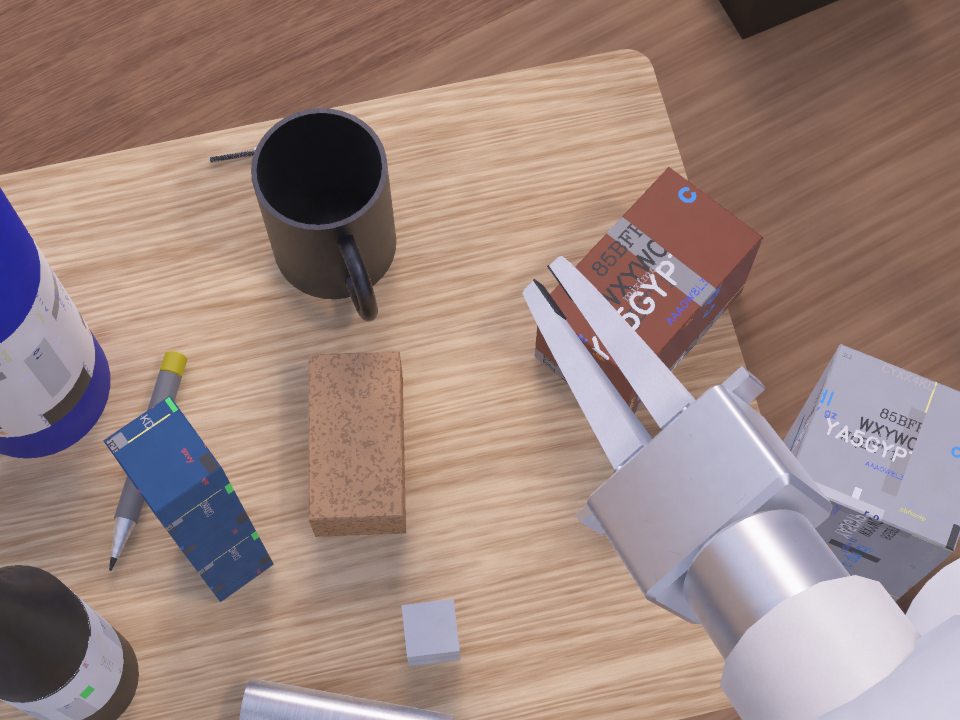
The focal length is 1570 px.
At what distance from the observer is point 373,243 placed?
0.889 meters

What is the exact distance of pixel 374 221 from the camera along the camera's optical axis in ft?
2.845

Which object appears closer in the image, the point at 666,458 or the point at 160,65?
the point at 666,458

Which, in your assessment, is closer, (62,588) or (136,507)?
(62,588)

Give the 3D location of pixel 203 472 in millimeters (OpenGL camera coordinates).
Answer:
(-123, -50, -701)

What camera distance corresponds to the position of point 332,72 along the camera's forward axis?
5.865 ft

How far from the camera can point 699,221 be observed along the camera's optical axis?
2.837ft

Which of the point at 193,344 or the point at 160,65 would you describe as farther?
the point at 160,65

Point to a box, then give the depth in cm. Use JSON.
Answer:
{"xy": [662, 275], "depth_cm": 85.3}

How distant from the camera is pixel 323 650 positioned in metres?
0.860

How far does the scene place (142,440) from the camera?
706 millimetres

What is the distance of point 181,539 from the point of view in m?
0.744

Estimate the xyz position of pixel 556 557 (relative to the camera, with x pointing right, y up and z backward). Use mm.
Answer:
(43, -110, -878)

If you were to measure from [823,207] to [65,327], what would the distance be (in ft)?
1.485

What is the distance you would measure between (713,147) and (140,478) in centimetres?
44.0

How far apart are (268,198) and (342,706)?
290 mm

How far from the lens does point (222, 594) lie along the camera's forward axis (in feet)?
2.818

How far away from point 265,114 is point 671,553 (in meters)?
1.288
